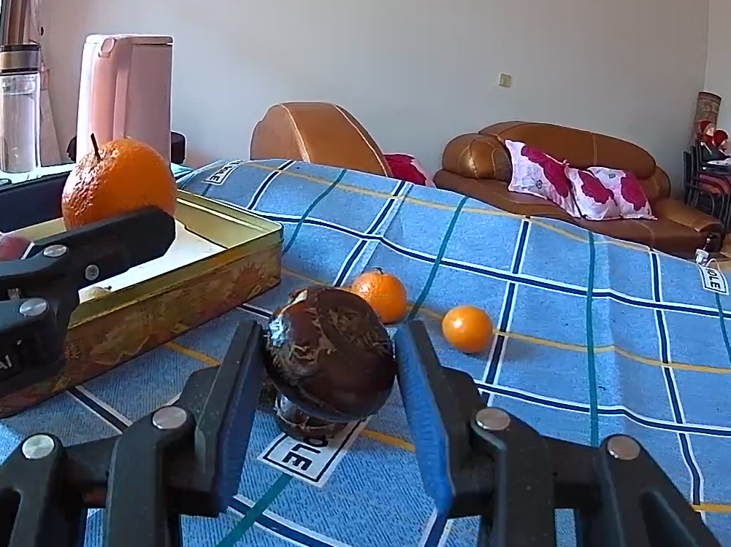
- Compared to 1.8 centimeters, is the dark brown wrinkled passion fruit at (x=331, y=357) wider?
- Yes.
- Which is the closer of the two, the blue checked cloth at (x=613, y=357) or the dark brown wrinkled passion fruit at (x=331, y=357)?
- The dark brown wrinkled passion fruit.
